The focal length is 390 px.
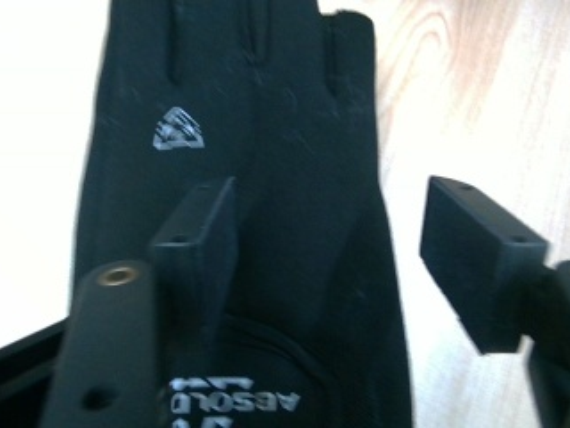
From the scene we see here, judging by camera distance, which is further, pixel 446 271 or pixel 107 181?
pixel 107 181

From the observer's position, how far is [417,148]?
166 mm

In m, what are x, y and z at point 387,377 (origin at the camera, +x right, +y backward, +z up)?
(0.031, -0.114, -0.049)

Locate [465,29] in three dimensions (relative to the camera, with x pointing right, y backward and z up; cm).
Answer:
(9.4, -19.5, 9.6)

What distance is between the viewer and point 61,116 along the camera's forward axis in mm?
154

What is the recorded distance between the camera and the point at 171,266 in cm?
7.7

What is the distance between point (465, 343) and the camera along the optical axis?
13.7cm

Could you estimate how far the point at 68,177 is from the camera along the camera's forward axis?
5.67 inches

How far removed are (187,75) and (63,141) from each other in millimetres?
54

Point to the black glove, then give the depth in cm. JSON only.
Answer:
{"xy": [275, 179], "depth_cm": 13.9}

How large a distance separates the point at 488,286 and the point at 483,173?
0.10 metres

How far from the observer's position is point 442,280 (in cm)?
9.5

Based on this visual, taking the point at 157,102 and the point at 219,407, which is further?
the point at 157,102

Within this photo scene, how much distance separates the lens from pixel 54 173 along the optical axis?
0.15 metres

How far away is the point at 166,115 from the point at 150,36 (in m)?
0.04

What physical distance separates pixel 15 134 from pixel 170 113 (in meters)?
0.06

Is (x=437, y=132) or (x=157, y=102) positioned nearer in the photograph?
(x=157, y=102)

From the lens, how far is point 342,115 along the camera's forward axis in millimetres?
152
